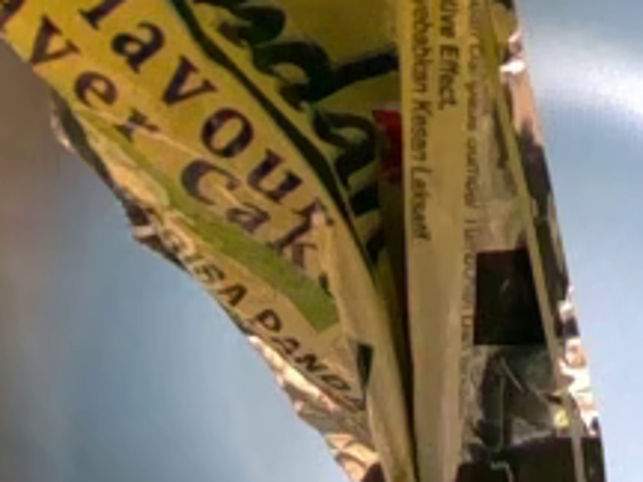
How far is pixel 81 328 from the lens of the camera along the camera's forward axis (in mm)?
194

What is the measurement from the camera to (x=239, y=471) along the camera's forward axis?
0.22 m

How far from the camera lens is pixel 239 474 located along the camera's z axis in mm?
216

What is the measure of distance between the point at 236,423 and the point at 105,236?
51 millimetres

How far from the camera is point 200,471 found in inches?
8.37

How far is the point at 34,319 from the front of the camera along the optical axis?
0.750 ft

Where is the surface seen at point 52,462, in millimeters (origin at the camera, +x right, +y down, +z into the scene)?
(-51, 42, 194)

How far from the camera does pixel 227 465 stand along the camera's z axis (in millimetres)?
215

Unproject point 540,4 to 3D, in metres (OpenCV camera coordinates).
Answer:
(0.045, -0.049, 0.194)

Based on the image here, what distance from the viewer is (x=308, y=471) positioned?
0.22m

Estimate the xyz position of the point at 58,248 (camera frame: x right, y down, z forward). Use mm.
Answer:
(-59, 1, 226)

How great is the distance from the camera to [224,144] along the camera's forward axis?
3.65 inches

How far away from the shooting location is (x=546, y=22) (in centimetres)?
19.7
